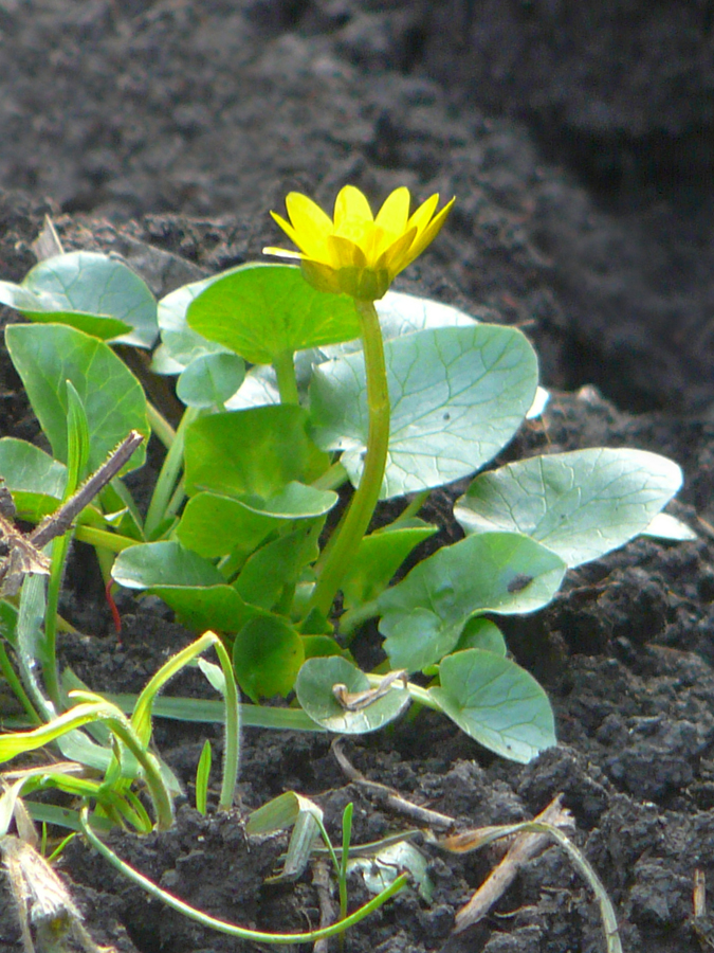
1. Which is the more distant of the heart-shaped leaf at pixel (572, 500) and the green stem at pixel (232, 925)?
The heart-shaped leaf.
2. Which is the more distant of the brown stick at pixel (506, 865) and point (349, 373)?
Point (349, 373).
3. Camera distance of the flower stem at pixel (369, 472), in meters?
Approximately 0.244 meters.
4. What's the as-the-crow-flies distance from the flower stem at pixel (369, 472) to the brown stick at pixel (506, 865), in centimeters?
Approximately 6.5 centimeters.
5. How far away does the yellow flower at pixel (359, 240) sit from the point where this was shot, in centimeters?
Approximately 22.5 centimeters.
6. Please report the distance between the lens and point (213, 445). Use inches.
Approximately 10.1 inches.
